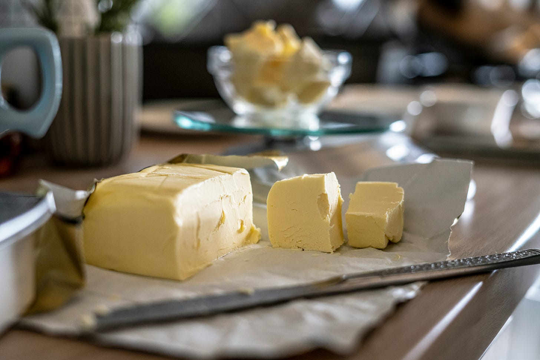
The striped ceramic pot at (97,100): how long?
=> 0.126 m.
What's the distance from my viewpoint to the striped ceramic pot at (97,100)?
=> 0.720 m.
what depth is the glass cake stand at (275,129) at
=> 0.725 m.
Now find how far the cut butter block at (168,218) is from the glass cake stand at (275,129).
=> 0.245 m.
